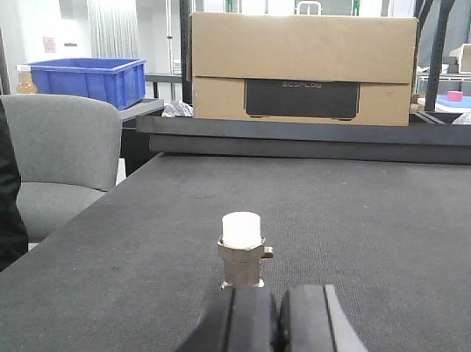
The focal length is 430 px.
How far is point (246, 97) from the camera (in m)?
0.88
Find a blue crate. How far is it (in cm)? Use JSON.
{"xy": [87, 79], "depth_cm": 138.7}
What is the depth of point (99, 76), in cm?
137.1
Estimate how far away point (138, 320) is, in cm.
39.0
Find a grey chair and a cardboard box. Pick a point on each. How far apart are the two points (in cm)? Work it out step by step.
Grey chair: pixel (57, 158), depth: about 115.1 cm
Cardboard box: pixel (303, 66), depth: about 86.6 cm
Offset across the image: about 64.7 cm
Depth offset = 115.1 - 86.6 = 28.5 cm
Total distance = sqrt(offset across the image^2 + depth offset^2) = sqrt(64.7^2 + 28.5^2) = 70.7 cm
